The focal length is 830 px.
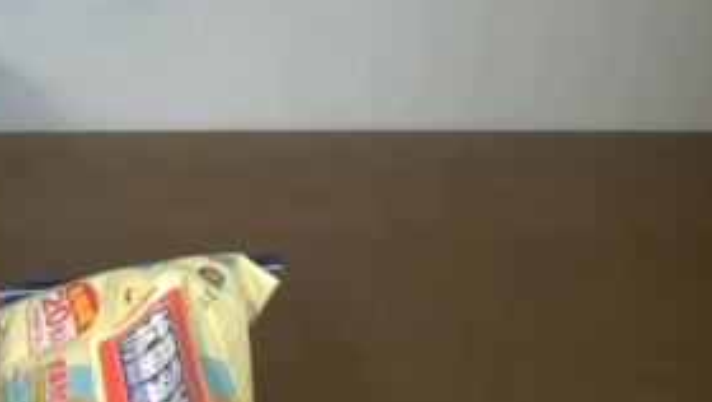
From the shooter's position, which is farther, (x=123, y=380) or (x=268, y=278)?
(x=268, y=278)

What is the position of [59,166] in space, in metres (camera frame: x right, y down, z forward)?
(-0.208, -0.024, 0.571)

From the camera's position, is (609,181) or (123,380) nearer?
(123,380)

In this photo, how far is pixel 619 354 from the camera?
0.407 metres

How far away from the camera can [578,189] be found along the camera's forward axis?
57.1 cm

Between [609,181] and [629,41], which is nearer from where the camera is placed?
[609,181]

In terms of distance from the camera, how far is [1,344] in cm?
36.3

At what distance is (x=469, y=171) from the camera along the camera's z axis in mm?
590

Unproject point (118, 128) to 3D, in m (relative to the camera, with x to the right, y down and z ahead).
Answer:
(-0.185, -0.056, 0.635)

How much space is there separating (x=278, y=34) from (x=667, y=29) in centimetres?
29.6

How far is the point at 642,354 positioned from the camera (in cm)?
40.8

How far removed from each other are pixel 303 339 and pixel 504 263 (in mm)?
138

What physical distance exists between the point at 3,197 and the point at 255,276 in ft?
0.770

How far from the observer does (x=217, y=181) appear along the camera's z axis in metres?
0.557

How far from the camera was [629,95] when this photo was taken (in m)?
0.663

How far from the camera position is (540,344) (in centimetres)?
41.1

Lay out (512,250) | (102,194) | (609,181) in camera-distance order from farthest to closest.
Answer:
1. (609,181)
2. (102,194)
3. (512,250)

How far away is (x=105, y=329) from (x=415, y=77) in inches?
14.34

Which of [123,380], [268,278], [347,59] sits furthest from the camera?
[347,59]

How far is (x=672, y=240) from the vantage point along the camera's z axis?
1.686ft

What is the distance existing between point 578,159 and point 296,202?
220 millimetres

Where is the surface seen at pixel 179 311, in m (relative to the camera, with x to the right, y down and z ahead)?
(-0.071, 0.044, 0.326)

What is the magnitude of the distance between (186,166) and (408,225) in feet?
0.554
